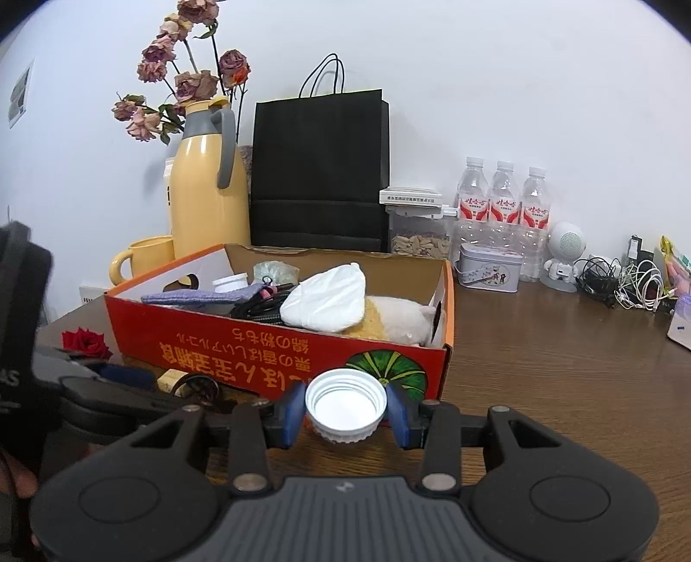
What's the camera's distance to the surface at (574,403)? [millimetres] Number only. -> 226
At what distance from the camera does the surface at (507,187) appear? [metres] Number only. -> 0.52
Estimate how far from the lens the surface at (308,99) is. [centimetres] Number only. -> 48
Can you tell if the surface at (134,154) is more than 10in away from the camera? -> yes
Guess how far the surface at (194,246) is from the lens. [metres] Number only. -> 0.46
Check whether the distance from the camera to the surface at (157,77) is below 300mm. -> no
